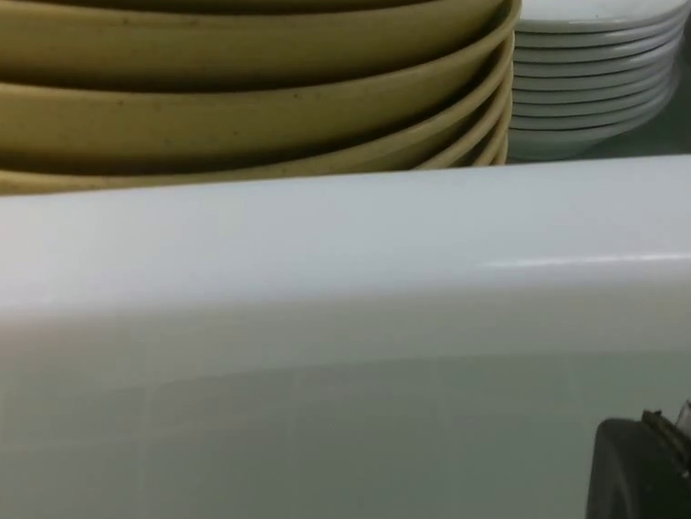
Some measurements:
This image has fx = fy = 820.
How far into the scene is the point at column 591, row 218, counting from the camera? Answer in centimeters. Leave out the unit.
Answer: 13.3
Please report how much more distance separates the camera from the point at column 479, row 119 than from the point at column 648, row 320. Answer in centimeters. Leave out the unit.
Answer: 8.2
Report the point-to-point distance between the point at column 213, row 457 and the point at column 479, row 119. Answer in centimeters. Leave out the unit.
Answer: 11.0
How far apart are the point at column 644, row 342 and the point at column 487, row 29 in real space, point to point? Answer in centimeters. Leave out the unit.
Answer: 10.1
The point at column 487, row 29 or the point at column 688, row 199, farther from camera?
Answer: point at column 487, row 29
